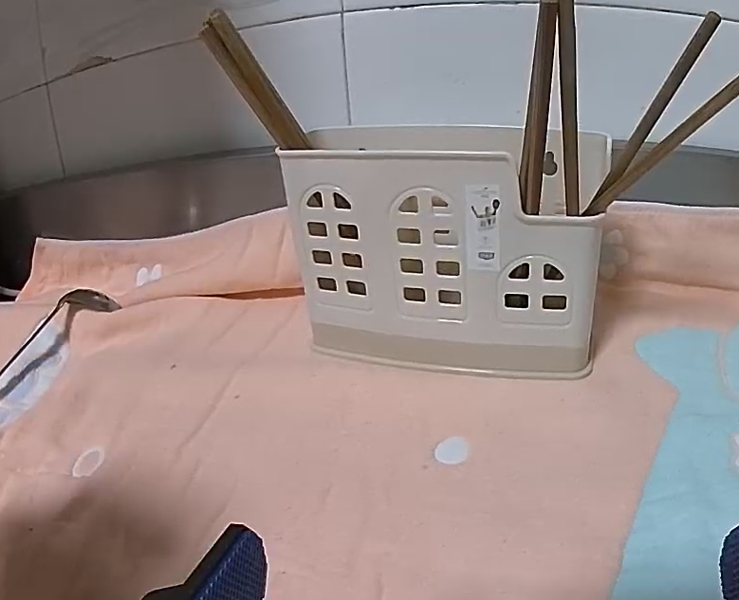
which is deeper point (222, 94) or point (593, 150)
Reply in plain English. In this photo, of point (222, 94) and point (593, 150), the more distant one is point (222, 94).
Give me the depth of point (632, 542). Reply in plain English. Point (632, 542) sits 9.1 in from the camera.
From the camera, how far is point (52, 53)? Reply in plain English. The distance from the camera to point (52, 53) is 19.6 in.
how far away is point (348, 452) from the camera in this shot
Reply in plain English. The estimated depth of point (348, 452) from the camera is 12.4 in.
depth from camera for point (656, 430)
Reply in plain English. By my estimate, point (656, 430) is 11.5 in from the camera.
How far do you reckon point (222, 94) is from point (656, 430)? Reply in plain English. A string stretched from point (222, 94) to point (656, 430) would measure 16.9 in.
Straight-line distance, point (714, 483) to point (632, 542)? Reply in plain English. The Euclidean distance from point (714, 483) to point (632, 542) measures 2.5 in.
